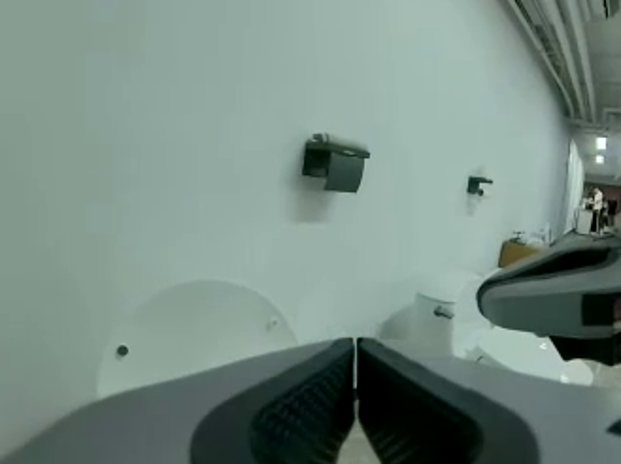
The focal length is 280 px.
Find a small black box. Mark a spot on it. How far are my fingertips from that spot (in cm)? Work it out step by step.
Where the fingertips would meet: at (372, 330), depth ≈ 11.0 cm
Small black box: at (336, 163), depth ≈ 76.4 cm
Forward = object depth − fingertip depth = 76.4 − 11.0 = 65.4 cm
Right of the fingertips ≈ -5.2 cm
Down from the fingertips ≈ -15.4 cm
Straight-line distance = √(forward² + right² + down²) = √(65.4² + (-5.2)² + (-15.4)²) = 67.4 cm
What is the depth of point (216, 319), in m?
0.414
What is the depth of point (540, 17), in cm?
185.7
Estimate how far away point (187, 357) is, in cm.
37.6
